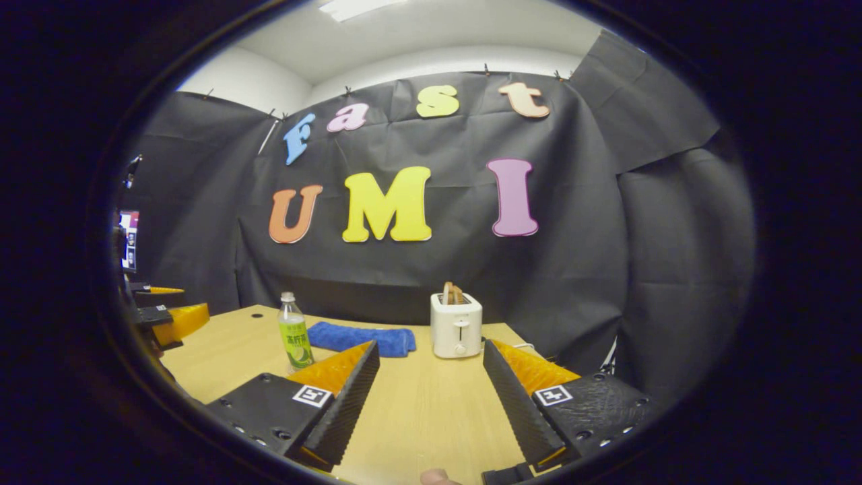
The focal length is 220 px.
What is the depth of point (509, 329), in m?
0.713
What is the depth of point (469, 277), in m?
0.738
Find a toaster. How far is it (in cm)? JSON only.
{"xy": [456, 318], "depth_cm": 49.9}
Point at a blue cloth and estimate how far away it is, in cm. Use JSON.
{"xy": [337, 337], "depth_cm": 63.8}
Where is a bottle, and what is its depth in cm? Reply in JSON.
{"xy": [291, 318], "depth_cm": 37.7}
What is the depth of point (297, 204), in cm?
87.7
